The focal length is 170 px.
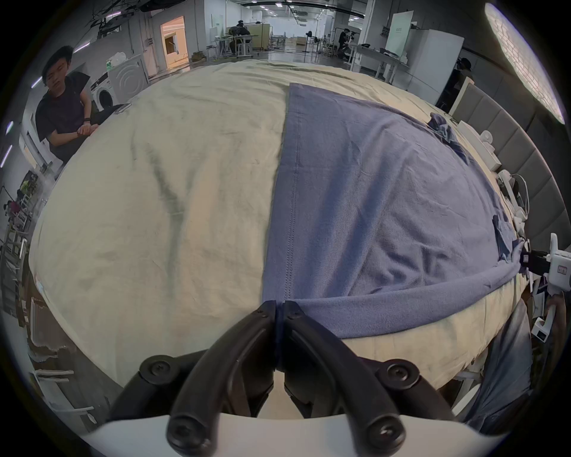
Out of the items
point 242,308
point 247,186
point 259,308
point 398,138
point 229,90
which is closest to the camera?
point 259,308

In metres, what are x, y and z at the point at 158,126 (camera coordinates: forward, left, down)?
(0.227, 0.248, -0.202)

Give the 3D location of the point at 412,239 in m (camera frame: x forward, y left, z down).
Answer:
(0.149, -0.137, 0.010)

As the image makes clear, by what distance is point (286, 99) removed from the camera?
26.8 cm

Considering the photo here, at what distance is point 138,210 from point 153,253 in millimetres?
65

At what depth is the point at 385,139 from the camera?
0.748 feet

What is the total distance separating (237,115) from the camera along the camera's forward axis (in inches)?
9.04

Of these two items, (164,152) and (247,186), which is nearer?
(247,186)

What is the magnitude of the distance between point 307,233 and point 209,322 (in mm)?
108

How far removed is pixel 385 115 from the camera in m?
0.288

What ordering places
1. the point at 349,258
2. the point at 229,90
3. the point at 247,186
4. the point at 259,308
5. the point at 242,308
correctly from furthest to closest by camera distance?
the point at 229,90
the point at 247,186
the point at 349,258
the point at 242,308
the point at 259,308

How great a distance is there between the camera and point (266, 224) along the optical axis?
0.144 metres

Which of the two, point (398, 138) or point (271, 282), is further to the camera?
point (398, 138)

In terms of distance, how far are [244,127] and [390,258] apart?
0.248m

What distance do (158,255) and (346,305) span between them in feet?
0.550

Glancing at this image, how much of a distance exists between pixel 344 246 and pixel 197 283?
127 mm

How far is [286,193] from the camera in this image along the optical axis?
16.0cm

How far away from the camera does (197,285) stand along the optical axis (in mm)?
118

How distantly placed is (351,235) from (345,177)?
0.068 metres

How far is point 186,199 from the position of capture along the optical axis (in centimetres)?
15.1

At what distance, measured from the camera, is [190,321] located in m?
0.105

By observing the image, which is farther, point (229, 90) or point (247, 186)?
point (229, 90)

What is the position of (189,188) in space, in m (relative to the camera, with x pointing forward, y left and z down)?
(0.157, 0.101, -0.044)
